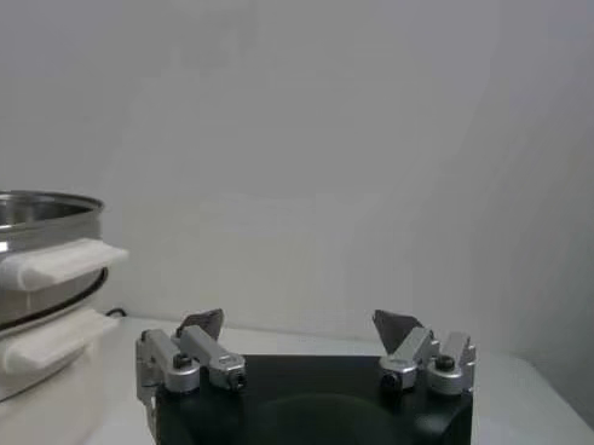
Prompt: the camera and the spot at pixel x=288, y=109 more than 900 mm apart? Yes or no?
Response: No

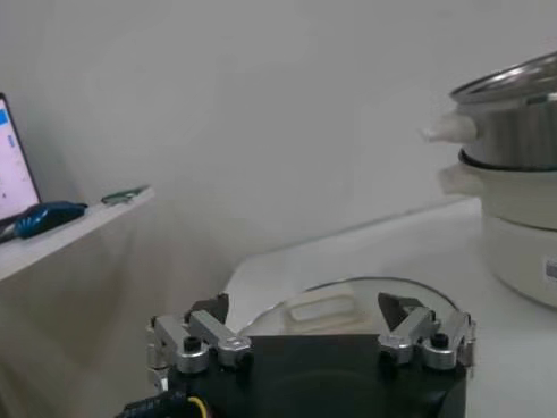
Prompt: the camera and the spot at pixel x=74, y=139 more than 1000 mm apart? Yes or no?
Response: No

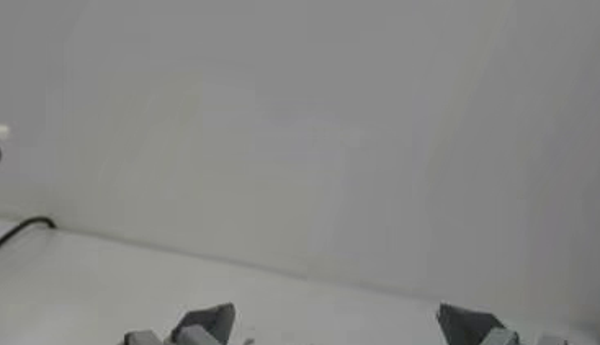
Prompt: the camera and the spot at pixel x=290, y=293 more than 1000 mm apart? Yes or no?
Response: No

